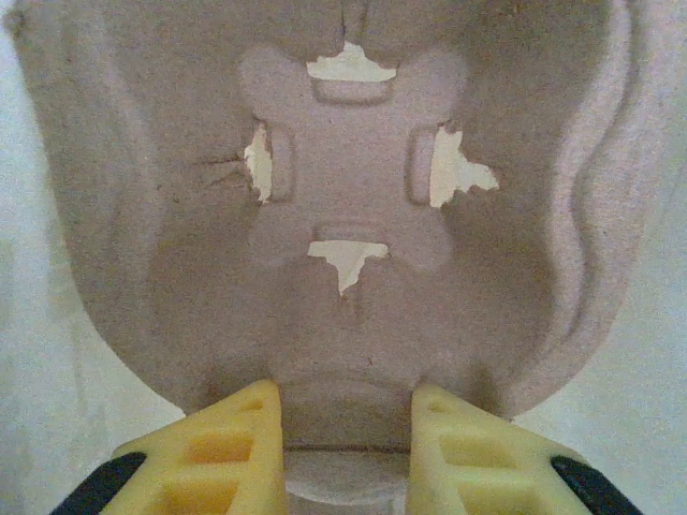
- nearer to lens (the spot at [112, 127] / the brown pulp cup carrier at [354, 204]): The spot at [112, 127].
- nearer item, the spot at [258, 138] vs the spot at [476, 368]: The spot at [476, 368].
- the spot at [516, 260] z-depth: 9 centimetres.
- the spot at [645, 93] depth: 7 centimetres.
